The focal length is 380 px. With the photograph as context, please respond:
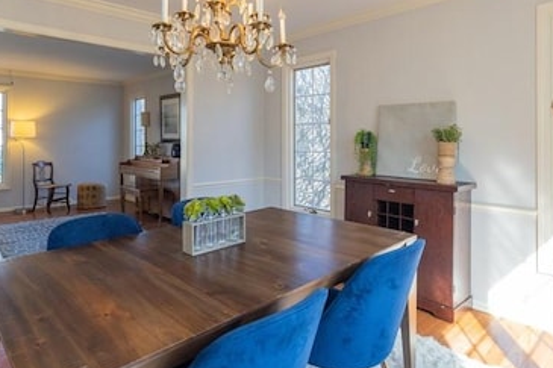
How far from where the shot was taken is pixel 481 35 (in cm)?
285

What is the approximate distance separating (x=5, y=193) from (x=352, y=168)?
19.4 ft

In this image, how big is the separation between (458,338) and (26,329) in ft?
8.29

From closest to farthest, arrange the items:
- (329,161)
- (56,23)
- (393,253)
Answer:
(393,253) < (56,23) < (329,161)

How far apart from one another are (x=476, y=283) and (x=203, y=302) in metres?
2.53

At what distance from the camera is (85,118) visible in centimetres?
711

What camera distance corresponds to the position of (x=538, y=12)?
257cm

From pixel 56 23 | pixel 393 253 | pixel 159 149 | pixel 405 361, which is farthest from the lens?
pixel 159 149

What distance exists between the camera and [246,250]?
1.85m

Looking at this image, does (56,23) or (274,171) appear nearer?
(56,23)

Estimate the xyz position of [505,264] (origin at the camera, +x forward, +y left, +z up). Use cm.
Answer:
(294, -165, -56)

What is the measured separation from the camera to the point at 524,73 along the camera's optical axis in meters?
2.69

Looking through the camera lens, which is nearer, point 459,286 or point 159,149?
point 459,286

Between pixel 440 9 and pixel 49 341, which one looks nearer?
pixel 49 341

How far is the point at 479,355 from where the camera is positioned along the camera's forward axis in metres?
2.50

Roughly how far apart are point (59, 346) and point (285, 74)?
3755mm

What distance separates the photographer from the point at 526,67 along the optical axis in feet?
8.77

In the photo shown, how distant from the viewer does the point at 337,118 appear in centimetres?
387

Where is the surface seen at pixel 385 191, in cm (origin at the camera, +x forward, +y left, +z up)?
(315, -87, -4)

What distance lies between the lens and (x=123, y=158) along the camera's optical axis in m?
7.75

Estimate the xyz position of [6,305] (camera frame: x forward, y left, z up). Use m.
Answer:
(1.25, 0.88, -0.39)

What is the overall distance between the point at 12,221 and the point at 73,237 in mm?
4717

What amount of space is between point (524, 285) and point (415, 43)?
2017mm
